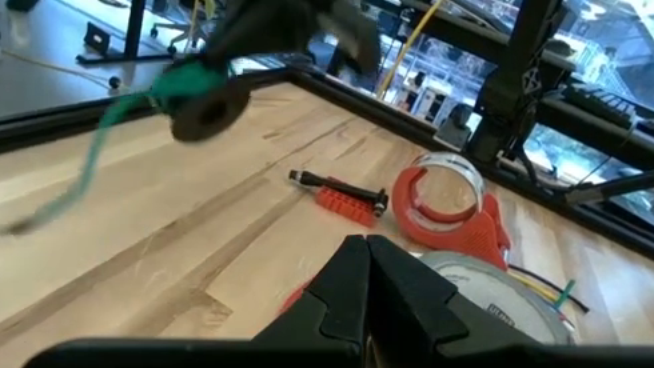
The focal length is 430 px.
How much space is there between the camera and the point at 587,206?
0.715m

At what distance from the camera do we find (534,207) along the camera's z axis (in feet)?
2.231

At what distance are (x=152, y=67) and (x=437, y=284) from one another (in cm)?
324.3

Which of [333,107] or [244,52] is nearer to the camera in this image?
[244,52]

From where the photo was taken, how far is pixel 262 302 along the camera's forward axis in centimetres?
30.3

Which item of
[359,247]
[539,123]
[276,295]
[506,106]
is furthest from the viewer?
[539,123]

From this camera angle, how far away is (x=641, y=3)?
3.155 meters

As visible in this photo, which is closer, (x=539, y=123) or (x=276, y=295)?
(x=276, y=295)

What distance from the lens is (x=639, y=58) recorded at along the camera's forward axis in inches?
128.17

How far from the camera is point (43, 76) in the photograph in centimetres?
227.8

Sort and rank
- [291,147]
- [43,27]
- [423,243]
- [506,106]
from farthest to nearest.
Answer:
[43,27], [506,106], [291,147], [423,243]

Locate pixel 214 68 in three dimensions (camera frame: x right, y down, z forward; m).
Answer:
(-0.082, -0.084, 0.313)

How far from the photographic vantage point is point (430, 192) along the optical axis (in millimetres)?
461

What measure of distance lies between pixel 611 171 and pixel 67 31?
10.958 ft

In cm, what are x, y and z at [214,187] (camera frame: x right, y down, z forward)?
(-10.7, 0.3, 40.5)

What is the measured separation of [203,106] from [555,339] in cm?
27.8

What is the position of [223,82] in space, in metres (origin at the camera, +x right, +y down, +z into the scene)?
(-0.076, -0.075, 0.313)

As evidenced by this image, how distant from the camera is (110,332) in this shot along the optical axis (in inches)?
9.49

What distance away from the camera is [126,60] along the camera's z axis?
2879mm

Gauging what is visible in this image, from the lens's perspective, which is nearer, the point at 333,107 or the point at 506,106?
the point at 506,106

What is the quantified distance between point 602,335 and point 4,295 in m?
0.496

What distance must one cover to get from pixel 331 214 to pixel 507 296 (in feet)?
0.630

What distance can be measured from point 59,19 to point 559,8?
3544mm
